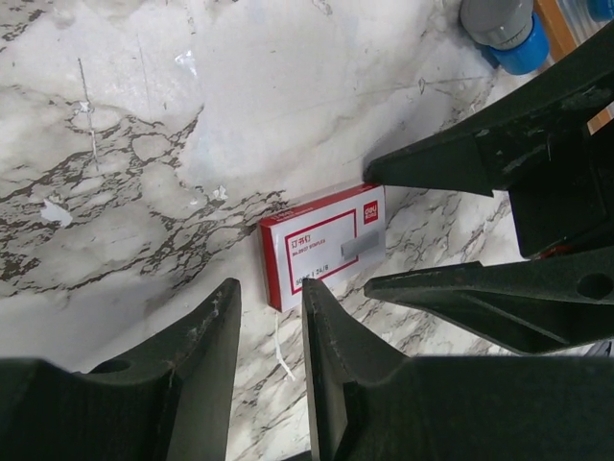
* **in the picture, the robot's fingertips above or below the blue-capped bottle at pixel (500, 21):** below
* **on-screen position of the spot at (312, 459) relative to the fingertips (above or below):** below
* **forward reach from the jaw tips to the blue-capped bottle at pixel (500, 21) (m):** 0.139
